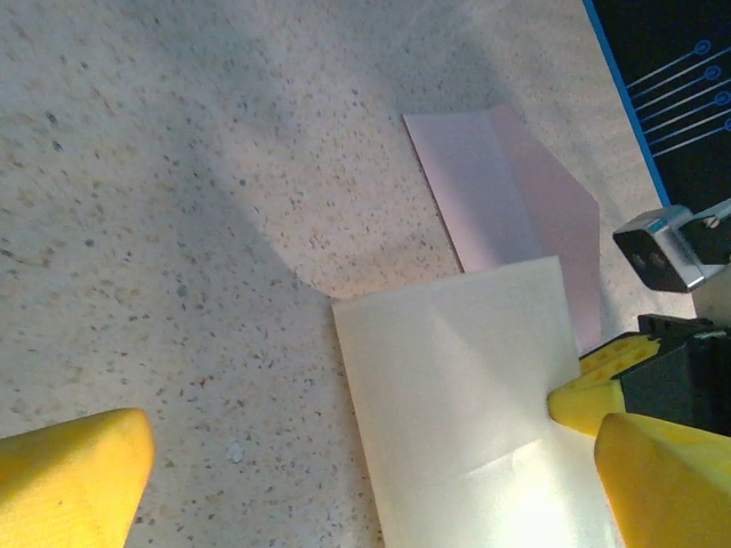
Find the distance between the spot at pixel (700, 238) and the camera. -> It's roughly 21.4 cm from the lens.
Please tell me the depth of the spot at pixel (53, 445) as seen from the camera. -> That's 7.5 cm.
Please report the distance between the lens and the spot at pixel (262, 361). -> I'd say 20.2 cm.
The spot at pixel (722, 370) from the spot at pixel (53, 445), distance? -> Estimated: 26.4 cm.
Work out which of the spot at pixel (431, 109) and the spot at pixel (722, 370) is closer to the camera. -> The spot at pixel (722, 370), it seems.
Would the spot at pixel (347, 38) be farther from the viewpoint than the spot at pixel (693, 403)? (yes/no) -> Yes
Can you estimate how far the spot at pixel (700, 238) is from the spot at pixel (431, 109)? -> Just about 19.3 cm.
